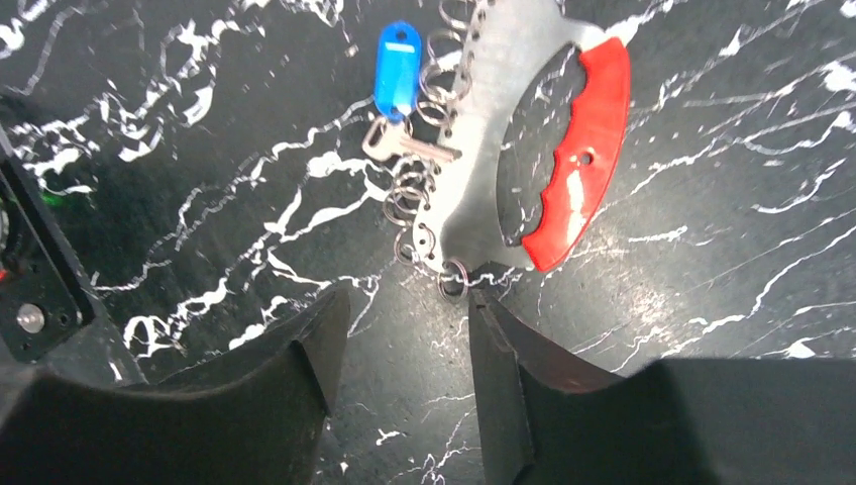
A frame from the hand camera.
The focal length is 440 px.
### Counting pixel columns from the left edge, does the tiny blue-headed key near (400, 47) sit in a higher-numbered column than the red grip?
No

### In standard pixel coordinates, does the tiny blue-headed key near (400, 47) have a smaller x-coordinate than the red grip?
Yes

